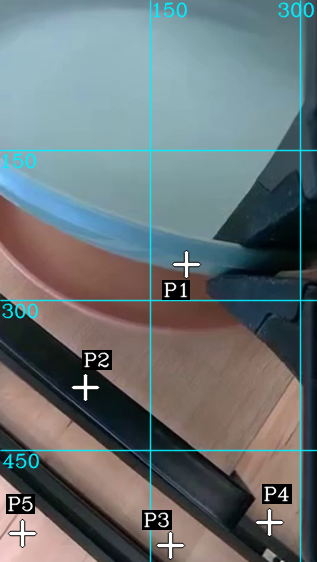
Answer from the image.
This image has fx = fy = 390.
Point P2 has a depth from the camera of 11.8 cm.
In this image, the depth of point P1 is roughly 9.0 cm.
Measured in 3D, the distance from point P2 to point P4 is 20.7 cm.
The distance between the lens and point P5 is 25.2 cm.
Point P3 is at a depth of 24.6 cm.
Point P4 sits 25.0 cm from the camera.
